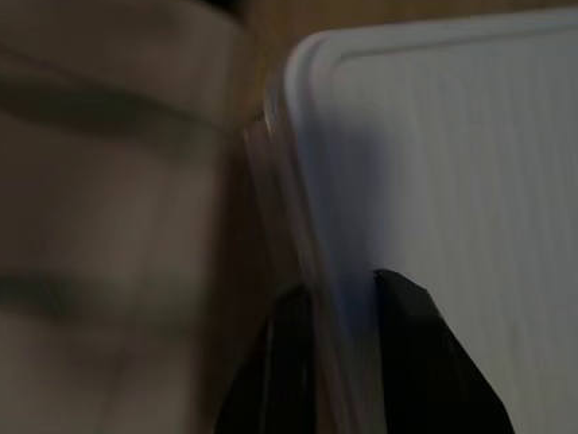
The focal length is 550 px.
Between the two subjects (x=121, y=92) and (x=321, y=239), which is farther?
(x=121, y=92)

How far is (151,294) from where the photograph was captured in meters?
0.83

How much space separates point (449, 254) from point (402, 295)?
37 millimetres

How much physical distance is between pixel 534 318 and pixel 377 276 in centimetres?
5.7

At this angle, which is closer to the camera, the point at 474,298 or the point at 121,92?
the point at 474,298

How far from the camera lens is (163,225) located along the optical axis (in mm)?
840

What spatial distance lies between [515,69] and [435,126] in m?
0.03

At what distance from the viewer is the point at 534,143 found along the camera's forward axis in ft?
0.46

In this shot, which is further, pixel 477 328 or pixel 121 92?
pixel 121 92

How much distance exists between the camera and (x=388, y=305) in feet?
0.31

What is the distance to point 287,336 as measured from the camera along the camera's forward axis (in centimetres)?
8.7

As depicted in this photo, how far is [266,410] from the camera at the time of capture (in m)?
0.07

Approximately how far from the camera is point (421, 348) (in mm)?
82

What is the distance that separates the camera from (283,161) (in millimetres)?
110

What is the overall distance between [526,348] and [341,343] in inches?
2.18

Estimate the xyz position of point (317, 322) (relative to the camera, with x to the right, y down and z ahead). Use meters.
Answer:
(0.006, 0.021, 0.110)

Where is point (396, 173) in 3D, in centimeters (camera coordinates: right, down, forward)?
(2.4, -1.0, 11.9)

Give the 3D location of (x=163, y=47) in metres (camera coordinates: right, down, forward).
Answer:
(-0.196, -0.265, 0.850)

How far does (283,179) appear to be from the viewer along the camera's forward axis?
4.38 inches

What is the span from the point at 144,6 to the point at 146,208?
314 millimetres

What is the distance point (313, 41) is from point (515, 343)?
0.09m
